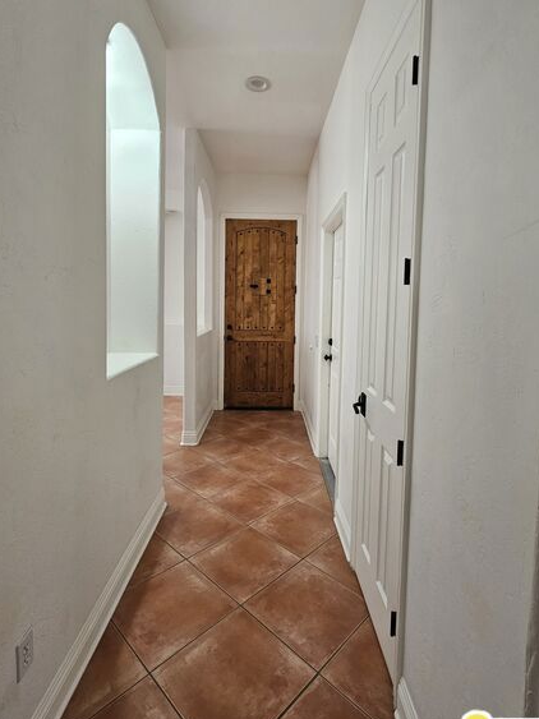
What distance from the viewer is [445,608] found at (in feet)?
3.39

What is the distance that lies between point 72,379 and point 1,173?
2.30 feet

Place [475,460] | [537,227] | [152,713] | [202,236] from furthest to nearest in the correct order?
[202,236] > [152,713] > [475,460] > [537,227]

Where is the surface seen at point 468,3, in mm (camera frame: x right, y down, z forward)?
(473, -850, 837)

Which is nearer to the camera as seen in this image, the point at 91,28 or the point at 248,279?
the point at 91,28

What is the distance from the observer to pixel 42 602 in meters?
1.26

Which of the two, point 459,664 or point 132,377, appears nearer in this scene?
point 459,664

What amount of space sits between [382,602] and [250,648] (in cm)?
54

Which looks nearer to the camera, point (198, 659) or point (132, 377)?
point (198, 659)

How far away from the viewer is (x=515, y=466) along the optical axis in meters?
0.73

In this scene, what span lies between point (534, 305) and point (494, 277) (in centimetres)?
14

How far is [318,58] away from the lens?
92.5 inches

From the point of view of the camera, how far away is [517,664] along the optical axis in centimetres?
73

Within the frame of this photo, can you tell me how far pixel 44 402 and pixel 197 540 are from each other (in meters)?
1.41

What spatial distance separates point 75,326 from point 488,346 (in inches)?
51.7

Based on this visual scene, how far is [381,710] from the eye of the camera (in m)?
1.37

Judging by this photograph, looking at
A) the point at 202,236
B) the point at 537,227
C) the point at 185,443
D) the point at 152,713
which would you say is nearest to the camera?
the point at 537,227

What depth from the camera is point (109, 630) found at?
1.69 metres

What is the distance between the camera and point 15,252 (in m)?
1.04

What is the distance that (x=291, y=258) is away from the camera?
4781 mm

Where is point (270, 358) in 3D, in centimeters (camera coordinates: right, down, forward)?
(1, -4, 502)

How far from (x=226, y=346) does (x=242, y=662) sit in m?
3.70

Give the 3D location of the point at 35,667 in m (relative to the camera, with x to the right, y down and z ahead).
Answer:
(-0.69, 0.90, 1.23)
